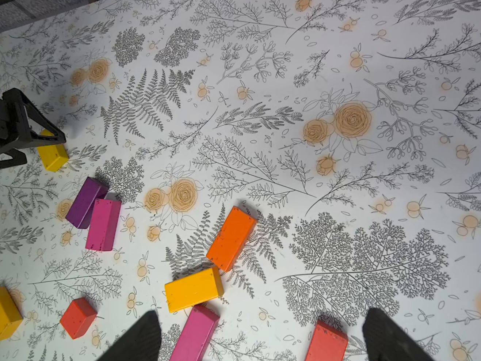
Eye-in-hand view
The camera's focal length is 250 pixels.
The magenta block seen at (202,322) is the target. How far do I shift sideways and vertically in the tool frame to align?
6.1 cm left and 14.6 cm down

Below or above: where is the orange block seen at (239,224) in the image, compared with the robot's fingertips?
above

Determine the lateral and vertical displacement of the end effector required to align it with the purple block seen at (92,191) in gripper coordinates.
22.4 cm left and 6.6 cm down

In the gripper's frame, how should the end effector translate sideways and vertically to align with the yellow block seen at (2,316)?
34.0 cm left and 20.1 cm down

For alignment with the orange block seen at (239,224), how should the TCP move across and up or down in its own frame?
2.4 cm left and 6.8 cm down

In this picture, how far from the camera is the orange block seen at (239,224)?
about 26.6 cm

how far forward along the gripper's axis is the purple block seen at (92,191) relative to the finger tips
about 22.2 cm

